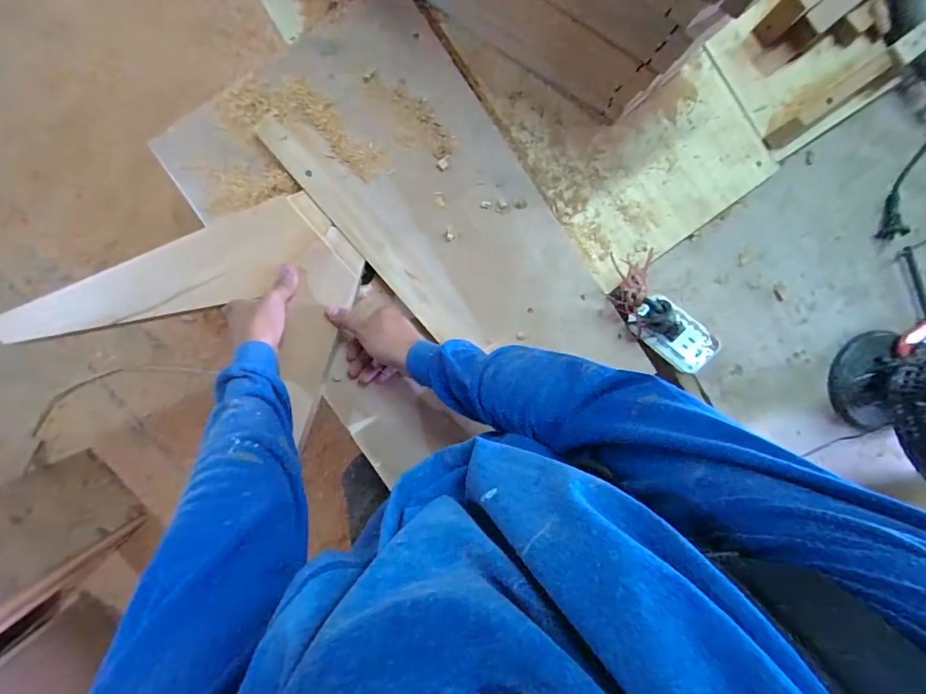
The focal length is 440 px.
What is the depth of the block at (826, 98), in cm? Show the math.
Edges: (764, 143), (897, 59)
True size ≈ 21.5 cm
Size in the image = √((897 − 764)² + (143 − 59)²) = 157 px
Depth = focal length × true size ÷ size in the image = 440 × 21.5 ÷ 157 = 60.3 cm
